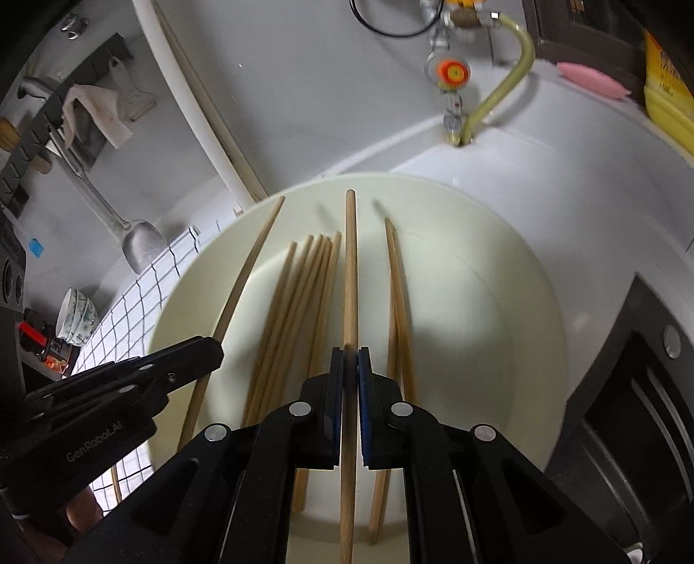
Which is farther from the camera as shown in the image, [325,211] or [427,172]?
[427,172]

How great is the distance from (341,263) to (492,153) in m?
0.290

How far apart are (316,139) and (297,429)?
297 mm

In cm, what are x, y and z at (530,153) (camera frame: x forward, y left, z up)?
(25.5, -24.2, 18.9)

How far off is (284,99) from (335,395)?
278 millimetres

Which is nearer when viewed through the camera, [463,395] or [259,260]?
[463,395]

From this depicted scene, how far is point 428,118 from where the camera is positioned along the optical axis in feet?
1.043

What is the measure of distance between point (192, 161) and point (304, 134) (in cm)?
30.1

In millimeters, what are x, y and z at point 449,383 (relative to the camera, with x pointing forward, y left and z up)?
(157, -65, -57)

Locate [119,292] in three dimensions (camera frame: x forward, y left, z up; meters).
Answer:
(0.428, 0.505, 0.006)

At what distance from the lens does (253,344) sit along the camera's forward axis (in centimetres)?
21.8

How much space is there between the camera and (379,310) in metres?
0.200

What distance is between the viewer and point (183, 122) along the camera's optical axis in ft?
1.116

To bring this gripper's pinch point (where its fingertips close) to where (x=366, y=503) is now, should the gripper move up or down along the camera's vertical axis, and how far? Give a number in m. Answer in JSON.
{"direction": "down", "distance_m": 0.093}

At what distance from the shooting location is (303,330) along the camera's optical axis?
0.687 ft

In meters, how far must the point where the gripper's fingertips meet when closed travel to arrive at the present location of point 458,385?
0.077

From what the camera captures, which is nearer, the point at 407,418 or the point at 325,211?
the point at 407,418

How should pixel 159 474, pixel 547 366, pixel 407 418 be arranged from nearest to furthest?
pixel 159 474 → pixel 407 418 → pixel 547 366

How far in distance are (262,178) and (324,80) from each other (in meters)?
0.133

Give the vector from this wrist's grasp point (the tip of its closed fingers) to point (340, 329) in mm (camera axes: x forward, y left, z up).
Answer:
(72, 7, 11)

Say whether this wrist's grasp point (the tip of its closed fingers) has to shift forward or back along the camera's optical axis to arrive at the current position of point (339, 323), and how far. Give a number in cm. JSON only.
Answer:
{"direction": "forward", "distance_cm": 7.5}

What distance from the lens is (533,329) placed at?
12.6 centimetres

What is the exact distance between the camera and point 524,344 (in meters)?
0.137

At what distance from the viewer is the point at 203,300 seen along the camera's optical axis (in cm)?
23.2

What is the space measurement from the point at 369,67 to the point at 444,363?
32.3cm

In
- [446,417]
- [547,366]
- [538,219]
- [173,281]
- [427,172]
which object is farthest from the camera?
[173,281]

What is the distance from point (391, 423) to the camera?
0.077 meters
